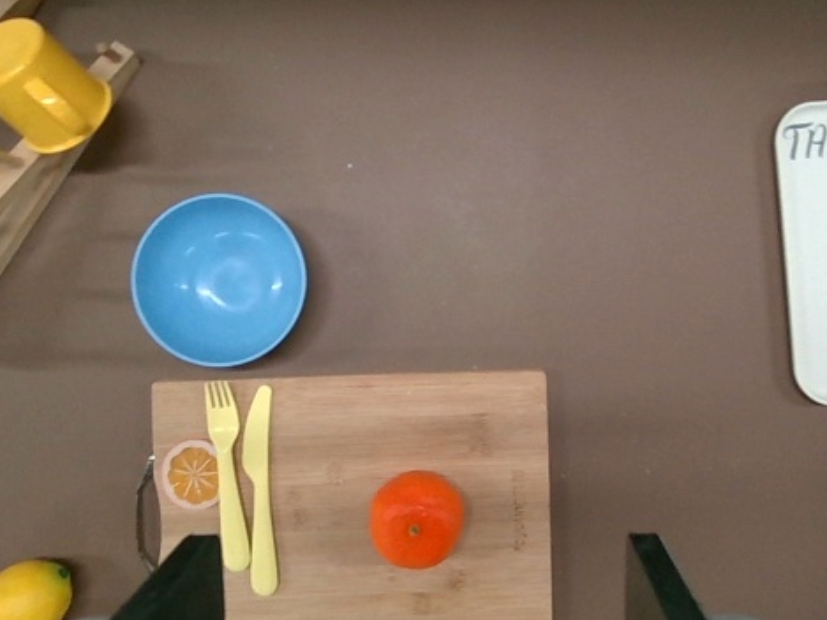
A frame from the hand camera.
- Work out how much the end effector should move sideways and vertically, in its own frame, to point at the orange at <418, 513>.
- Go 2.9 cm left and 13.7 cm down.
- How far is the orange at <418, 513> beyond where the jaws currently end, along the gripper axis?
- 34.2 cm from the fingertips.
